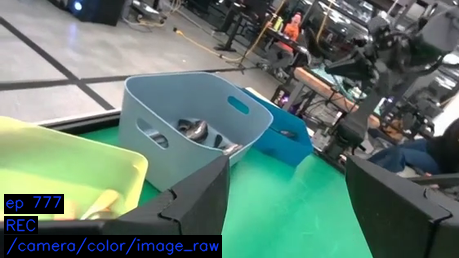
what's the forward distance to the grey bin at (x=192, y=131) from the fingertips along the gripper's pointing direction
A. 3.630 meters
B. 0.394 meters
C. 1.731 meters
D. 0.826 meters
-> B. 0.394 meters
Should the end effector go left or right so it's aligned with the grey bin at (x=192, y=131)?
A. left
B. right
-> A. left
